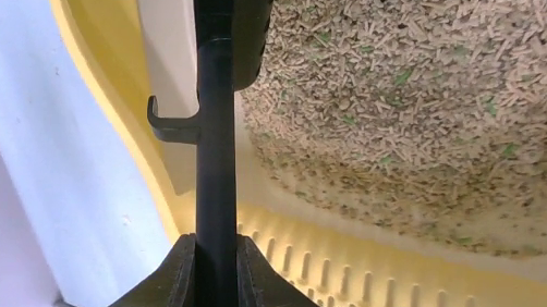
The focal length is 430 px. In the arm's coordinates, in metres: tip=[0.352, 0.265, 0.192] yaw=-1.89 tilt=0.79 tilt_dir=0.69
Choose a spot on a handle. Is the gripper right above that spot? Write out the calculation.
Handle: at (215, 149)
Spot straight below the gripper: (378, 136)
Error right in the image ≈ -0.001 m
Error up in the image ≈ 0.035 m (measured parallel to the ground, though from here the point appears below the landing spot)
Image right, in the arm's axes = (cos(yaw), sin(yaw)) = (cos(-1.89), sin(-1.89)) = (-0.314, -0.949)
Image up, in the arm's axes = (-sin(yaw), cos(yaw)) = (0.949, -0.314)
Move = error right * image right + error up * image up = -0.001 * (-0.314, -0.949) + 0.035 * (0.949, -0.314) = (0.034, -0.010) m
Target = tip + move = (0.352, 0.265) + (0.034, -0.010) = (0.386, 0.255) m
Length of the move = sqrt(0.034^2 + (-0.010)^2) = 0.035 m
Lined up (within 0.02 m)? 0.035 >= 0.02, so no
